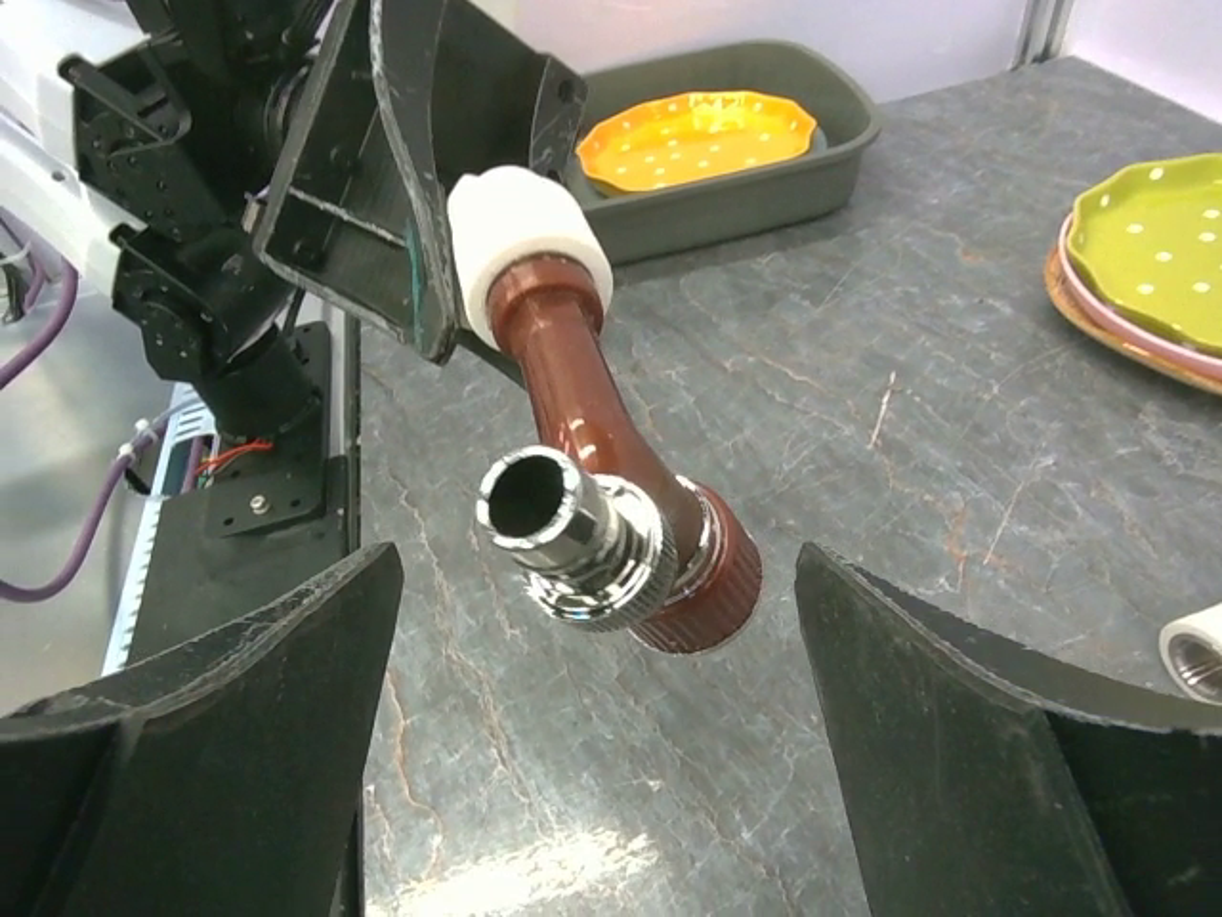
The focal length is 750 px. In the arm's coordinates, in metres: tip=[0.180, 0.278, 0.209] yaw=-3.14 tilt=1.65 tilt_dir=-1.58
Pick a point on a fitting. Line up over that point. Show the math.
Fitting: pixel (592, 543)
Spot straight below the gripper: (661, 868)
Error right in the image ≈ 0.004 m
Error up in the image ≈ -0.028 m, ignoring height (the point only appears above the landing spot because of the viewpoint)
Image right, in the arm's axes = (cos(yaw), sin(yaw)) = (cos(-3.14), sin(-3.14)) = (-1.000, -0.002)
Image up, in the arm's axes = (-sin(yaw), cos(yaw)) = (0.002, -1.000)
Move = error right × image right + error up × image up = 0.004 × (-1.000, -0.002) + (-0.028) × (0.002, -1.000) = (-0.004, 0.028) m
Target = tip + move = (0.180, 0.278) + (-0.004, 0.028) = (0.176, 0.306) m
Length of the move = √((-0.004)² + 0.028²) = 0.028 m
Lined up already (within 0.02 m)? 0.028 ≥ 0.02, so no
